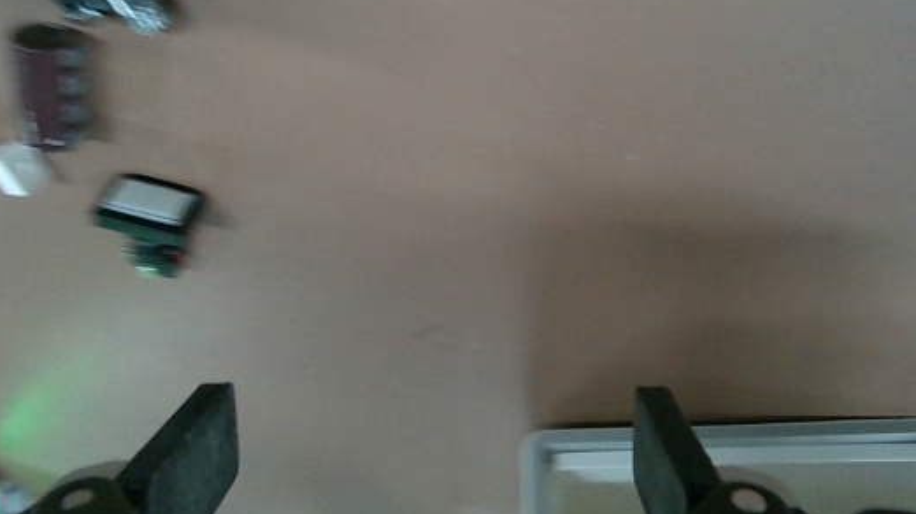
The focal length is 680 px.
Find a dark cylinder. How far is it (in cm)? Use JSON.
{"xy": [48, 53], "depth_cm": 32.7}
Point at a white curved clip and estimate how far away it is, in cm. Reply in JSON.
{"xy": [18, 167], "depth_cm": 37.3}
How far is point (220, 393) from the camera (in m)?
0.145
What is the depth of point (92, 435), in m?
0.524
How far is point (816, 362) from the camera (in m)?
0.422
